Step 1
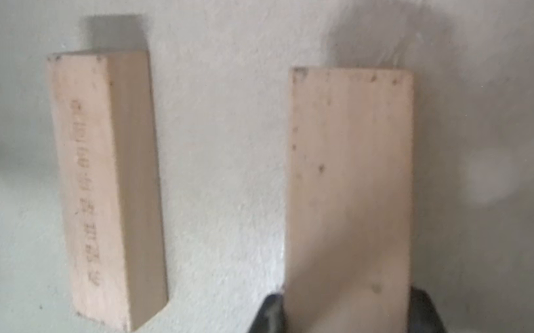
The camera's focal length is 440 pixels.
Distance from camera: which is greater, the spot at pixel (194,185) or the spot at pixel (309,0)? spot at pixel (194,185)
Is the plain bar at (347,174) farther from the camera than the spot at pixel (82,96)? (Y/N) N
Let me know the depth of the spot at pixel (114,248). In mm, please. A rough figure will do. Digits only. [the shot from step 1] 140
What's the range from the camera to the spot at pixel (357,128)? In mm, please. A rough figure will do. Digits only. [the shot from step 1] 84
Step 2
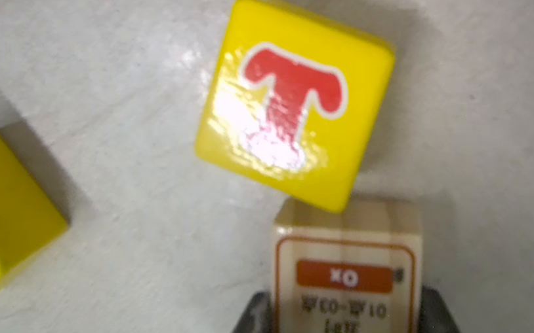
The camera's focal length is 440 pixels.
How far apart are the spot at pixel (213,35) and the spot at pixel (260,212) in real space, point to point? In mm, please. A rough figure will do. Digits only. 38
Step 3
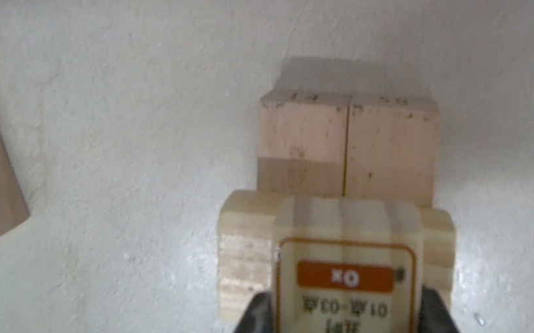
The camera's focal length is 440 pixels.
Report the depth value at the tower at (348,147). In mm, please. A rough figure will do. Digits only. 121
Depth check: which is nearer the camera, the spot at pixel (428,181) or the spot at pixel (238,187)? spot at pixel (428,181)
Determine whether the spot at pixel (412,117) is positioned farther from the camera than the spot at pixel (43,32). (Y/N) N
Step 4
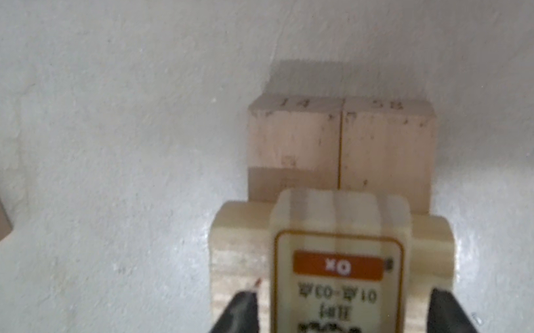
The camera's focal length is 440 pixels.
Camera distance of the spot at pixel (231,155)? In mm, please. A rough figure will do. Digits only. 140
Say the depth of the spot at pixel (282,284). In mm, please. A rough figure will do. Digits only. 100
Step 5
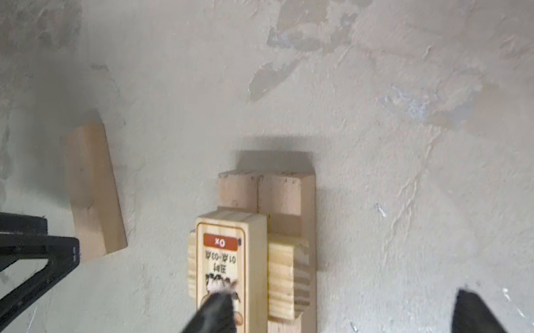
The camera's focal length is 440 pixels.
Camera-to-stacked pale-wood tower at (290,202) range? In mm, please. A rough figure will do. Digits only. 216
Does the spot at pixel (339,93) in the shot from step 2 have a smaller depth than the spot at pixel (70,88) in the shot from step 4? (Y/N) Y
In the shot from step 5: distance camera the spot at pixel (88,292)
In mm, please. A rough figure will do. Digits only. 330
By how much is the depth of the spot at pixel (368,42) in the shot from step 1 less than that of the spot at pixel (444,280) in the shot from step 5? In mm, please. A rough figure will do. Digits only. 98
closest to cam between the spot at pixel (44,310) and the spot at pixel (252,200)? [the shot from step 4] spot at pixel (252,200)
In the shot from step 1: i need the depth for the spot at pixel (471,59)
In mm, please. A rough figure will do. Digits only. 84
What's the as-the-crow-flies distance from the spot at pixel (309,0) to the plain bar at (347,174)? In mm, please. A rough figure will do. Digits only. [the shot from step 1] 41
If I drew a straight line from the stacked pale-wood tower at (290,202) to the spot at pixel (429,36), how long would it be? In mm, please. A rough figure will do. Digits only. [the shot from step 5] 96
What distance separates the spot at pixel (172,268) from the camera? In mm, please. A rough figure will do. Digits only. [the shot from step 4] 160
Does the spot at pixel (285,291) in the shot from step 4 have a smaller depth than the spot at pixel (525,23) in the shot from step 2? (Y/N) N
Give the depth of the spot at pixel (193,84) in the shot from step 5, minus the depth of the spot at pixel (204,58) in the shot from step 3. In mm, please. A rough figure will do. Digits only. 124
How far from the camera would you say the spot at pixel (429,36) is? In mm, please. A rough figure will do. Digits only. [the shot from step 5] 181
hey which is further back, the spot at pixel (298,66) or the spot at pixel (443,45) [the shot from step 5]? spot at pixel (298,66)
